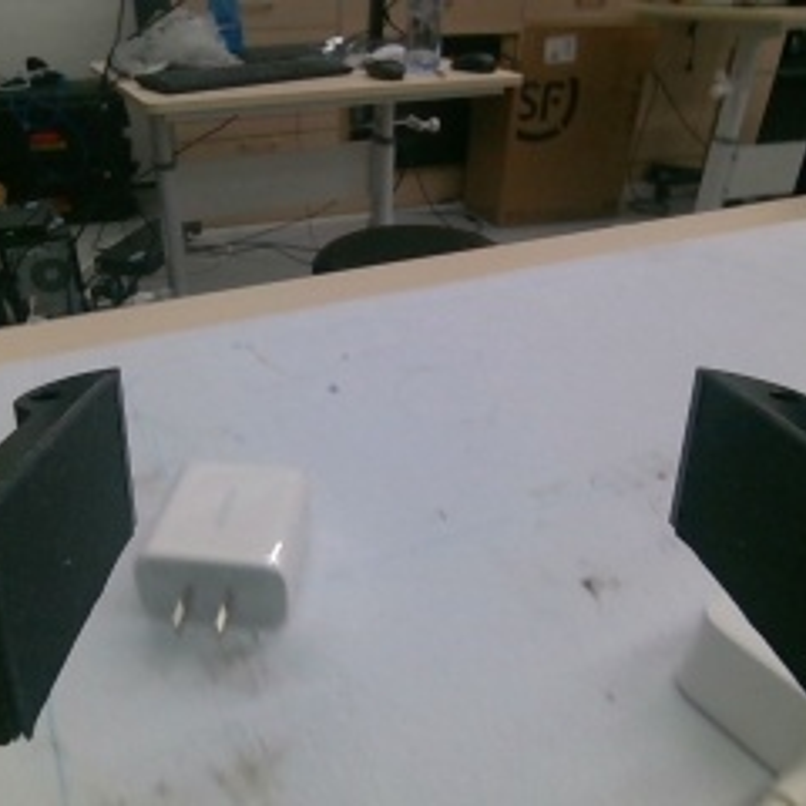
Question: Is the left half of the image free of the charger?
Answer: no

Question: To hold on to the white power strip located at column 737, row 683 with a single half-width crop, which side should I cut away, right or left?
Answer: left

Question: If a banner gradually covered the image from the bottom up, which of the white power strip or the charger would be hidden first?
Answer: the white power strip

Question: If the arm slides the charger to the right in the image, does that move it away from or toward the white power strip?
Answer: toward

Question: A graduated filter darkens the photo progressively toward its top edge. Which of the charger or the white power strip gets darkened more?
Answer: the charger

